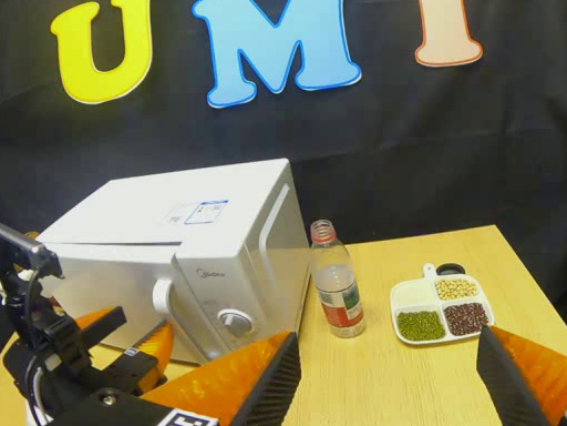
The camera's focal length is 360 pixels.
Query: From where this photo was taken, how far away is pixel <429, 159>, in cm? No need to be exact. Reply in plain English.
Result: From the viewpoint of this photo, pixel <429, 159> is 76 centimetres away.
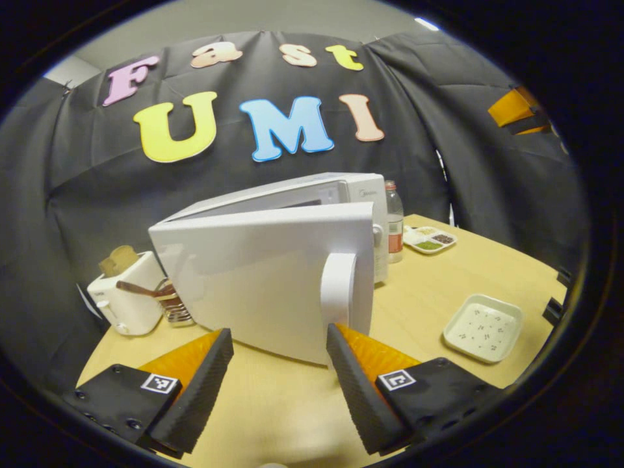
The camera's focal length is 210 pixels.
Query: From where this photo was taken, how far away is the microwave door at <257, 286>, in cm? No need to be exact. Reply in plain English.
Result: From the viewpoint of this photo, the microwave door at <257, 286> is 22 centimetres away.
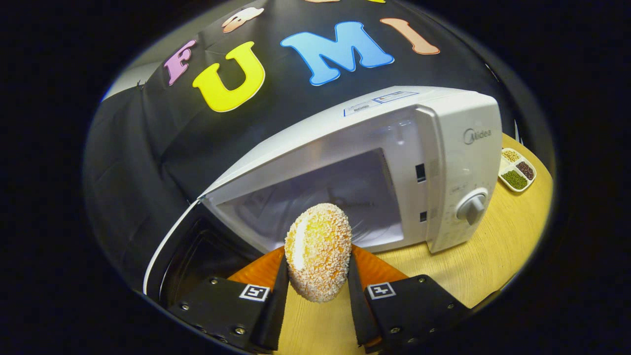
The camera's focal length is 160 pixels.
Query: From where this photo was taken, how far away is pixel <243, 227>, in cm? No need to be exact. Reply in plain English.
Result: From the viewpoint of this photo, pixel <243, 227> is 24 centimetres away.
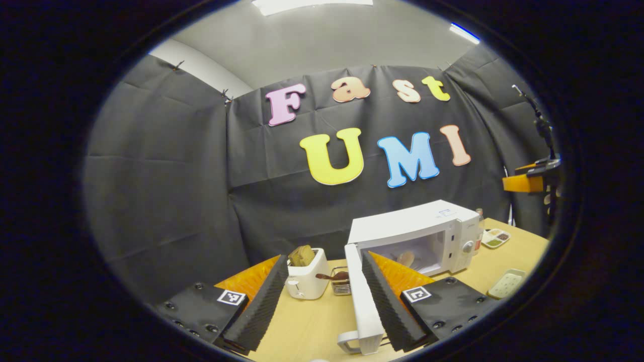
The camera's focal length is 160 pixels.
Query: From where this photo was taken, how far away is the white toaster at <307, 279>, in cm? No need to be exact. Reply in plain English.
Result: From the viewpoint of this photo, the white toaster at <307, 279> is 45 centimetres away.
